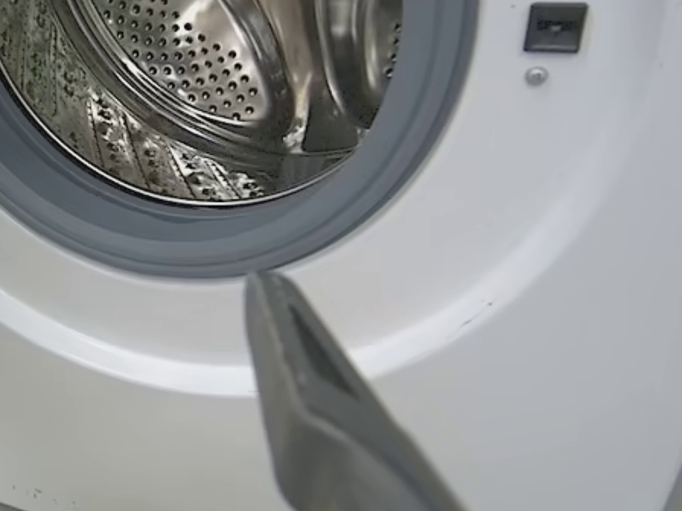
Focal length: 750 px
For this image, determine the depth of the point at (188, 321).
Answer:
19.8 in
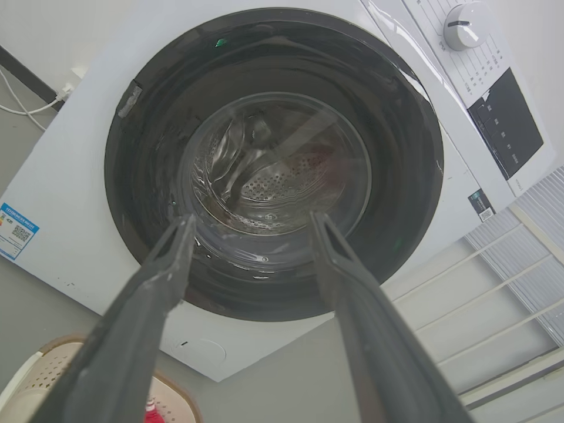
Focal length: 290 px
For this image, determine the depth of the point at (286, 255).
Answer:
21.8 in
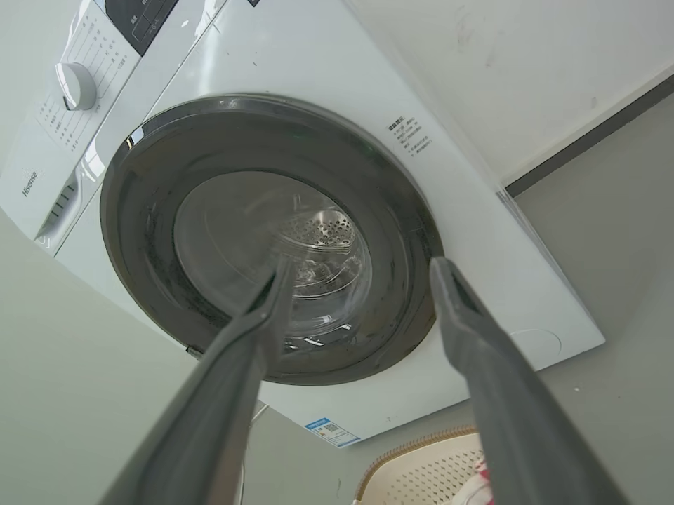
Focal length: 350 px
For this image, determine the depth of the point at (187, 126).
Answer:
15.2 in
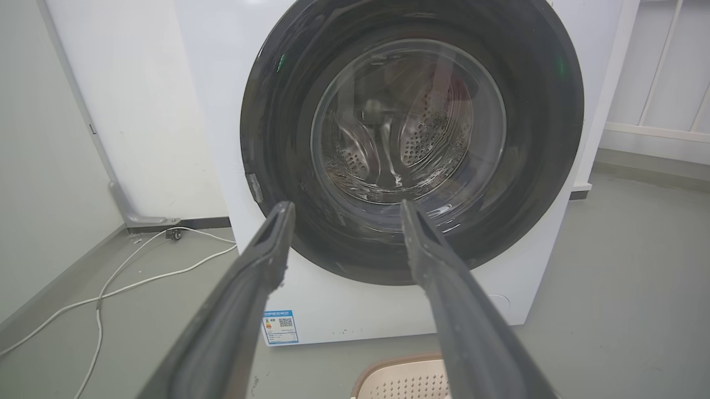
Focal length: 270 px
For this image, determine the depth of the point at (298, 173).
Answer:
16.8 in
